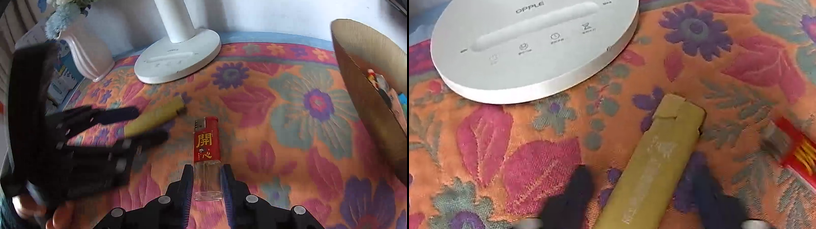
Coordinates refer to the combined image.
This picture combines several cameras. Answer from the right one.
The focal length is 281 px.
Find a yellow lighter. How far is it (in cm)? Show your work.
Location: (651, 176)
Edges: (627, 164), (674, 189)
Span in pixels = √((674 − 627)² + (189 − 164)²) = 53 px
True span ≈ 2.3 cm
Distance from the camera = focal length × true span / span in pixels = 281 × 2.3 / 53 = 12.2 cm
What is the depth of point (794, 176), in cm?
12.4
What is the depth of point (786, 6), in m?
0.213
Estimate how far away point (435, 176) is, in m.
0.114
